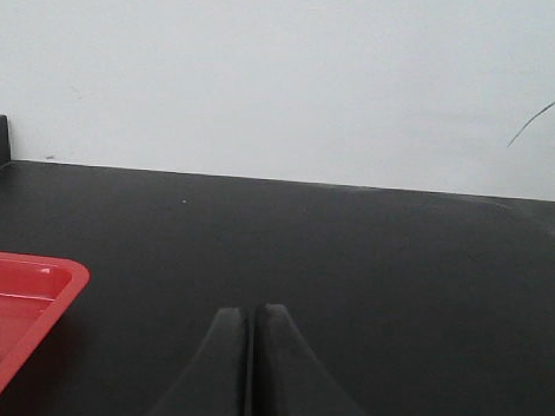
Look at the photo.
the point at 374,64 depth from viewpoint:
83 centimetres
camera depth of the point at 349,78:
83 centimetres
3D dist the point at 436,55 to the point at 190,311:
53 centimetres
